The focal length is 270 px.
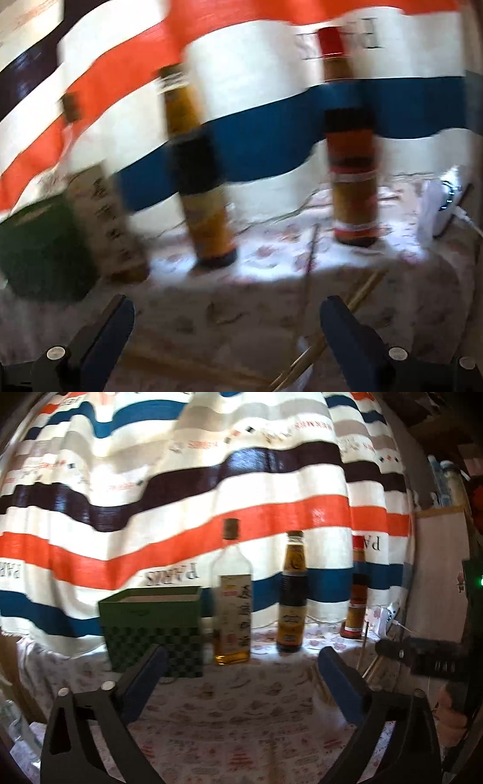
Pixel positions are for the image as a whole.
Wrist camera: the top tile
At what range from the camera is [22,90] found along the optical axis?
10.86 inches

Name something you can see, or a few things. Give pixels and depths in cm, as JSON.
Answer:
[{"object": "white plug", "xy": [446, 205], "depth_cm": 26.5}]

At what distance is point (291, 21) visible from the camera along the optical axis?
0.248 meters

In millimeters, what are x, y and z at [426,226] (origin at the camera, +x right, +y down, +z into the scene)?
(226, 30, 269)

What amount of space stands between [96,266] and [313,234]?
31.3 cm

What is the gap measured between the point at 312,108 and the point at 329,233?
0.548 feet

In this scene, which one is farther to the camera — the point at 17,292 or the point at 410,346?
the point at 17,292

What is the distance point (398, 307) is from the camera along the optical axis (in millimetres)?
276

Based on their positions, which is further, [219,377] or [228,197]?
[228,197]

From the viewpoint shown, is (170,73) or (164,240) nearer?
(170,73)

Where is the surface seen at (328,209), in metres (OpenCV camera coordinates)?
(0.126, 0.018, 0.377)

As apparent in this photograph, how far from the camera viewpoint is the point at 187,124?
0.277m

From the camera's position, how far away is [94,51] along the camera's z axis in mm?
261

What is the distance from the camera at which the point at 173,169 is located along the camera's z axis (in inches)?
11.64

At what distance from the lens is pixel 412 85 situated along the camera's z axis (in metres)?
0.220

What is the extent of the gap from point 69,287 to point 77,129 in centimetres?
20.4

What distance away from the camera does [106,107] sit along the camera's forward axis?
0.289 m

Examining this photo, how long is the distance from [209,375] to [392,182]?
27.8 cm
